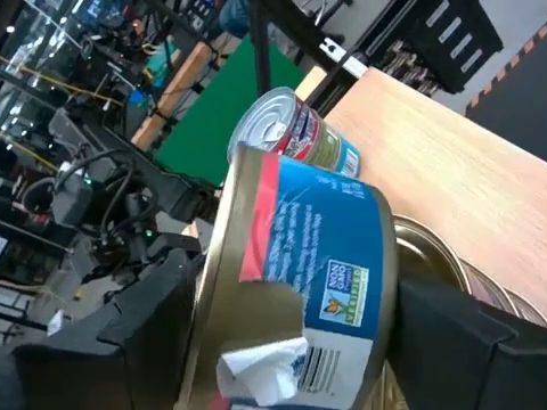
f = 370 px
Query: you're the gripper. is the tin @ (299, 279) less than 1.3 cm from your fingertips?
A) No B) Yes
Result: A) No
